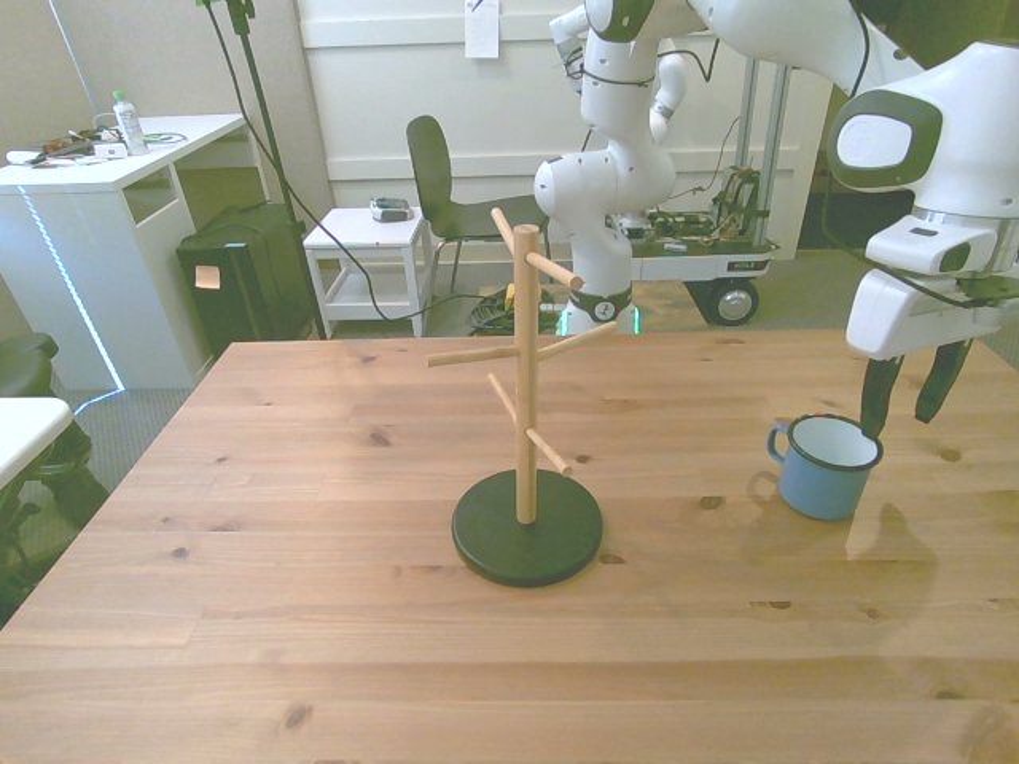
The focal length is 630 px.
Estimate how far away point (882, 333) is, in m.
0.54
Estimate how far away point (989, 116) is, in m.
0.50
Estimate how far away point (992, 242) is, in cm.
52.1
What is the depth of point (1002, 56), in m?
0.49
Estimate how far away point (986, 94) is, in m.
0.49
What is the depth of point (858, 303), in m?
0.56
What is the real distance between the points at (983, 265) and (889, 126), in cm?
14.3
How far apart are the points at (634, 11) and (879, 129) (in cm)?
35.8
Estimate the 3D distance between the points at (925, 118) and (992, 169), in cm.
6.8
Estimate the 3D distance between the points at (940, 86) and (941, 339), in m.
0.22
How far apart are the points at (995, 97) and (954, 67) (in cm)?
4.9
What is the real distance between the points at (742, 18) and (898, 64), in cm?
16.7
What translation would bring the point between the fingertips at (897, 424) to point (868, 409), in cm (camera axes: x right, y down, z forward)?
-4.6, -1.6, -2.9
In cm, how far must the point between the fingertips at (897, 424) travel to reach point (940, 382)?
5.9
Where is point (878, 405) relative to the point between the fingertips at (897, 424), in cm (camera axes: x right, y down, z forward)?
-4.4, -2.1, -4.1
